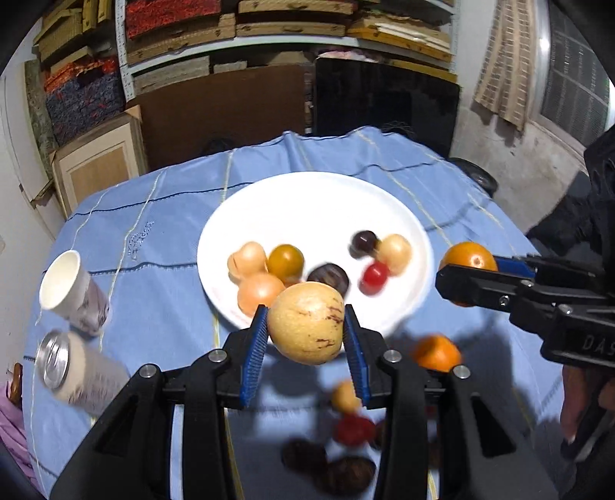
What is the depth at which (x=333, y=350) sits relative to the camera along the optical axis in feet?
0.333

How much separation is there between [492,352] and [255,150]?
1.727ft

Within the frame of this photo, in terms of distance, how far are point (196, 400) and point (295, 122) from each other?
4.112ft

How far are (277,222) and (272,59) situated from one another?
1.123 metres

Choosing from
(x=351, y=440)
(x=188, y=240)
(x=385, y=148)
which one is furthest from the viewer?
(x=385, y=148)

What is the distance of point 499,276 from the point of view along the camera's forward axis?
0.269ft

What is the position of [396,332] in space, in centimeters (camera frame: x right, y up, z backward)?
(9.1, -7.8, -21.2)

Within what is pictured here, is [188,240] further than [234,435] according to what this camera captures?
Yes

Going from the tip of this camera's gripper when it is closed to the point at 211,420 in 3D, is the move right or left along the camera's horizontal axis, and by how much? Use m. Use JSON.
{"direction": "left", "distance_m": 0.025}

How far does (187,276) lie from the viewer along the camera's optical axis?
251mm

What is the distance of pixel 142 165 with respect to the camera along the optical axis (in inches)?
35.28

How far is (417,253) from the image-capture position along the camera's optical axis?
0.247m

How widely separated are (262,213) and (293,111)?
3.237 ft

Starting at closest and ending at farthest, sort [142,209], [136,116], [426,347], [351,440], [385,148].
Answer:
[351,440] → [426,347] → [142,209] → [385,148] → [136,116]

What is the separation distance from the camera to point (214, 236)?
25.6 centimetres

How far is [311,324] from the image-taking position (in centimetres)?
9.9

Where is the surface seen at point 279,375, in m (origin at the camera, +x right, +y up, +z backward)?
(-0.021, -0.104, -0.184)

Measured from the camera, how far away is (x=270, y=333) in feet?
0.353

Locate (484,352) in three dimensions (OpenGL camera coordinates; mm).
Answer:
(197, -108, -185)

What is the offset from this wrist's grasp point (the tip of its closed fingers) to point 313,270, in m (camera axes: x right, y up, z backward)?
(0.009, 0.019, -0.090)

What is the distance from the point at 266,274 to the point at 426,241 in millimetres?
180

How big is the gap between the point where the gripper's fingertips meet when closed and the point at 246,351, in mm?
52

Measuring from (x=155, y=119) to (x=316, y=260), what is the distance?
1.131 meters

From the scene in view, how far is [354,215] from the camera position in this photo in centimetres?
31.5

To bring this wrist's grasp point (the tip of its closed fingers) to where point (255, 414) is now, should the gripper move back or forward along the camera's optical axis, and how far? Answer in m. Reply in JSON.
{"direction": "forward", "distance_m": 0.029}

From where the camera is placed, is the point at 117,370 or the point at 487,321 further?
the point at 487,321

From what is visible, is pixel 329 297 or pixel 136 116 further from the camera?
pixel 136 116
